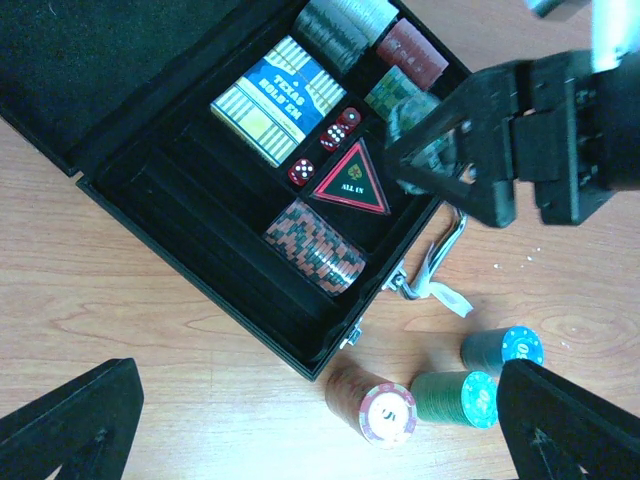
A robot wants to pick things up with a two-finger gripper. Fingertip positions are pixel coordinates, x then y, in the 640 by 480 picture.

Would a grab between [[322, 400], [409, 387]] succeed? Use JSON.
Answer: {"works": true}

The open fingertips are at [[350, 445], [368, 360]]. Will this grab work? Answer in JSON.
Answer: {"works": true}

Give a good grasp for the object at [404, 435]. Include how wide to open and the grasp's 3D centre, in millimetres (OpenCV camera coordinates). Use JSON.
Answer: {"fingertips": [[347, 446], [388, 363]], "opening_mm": 62, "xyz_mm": [36, 113, 272]}

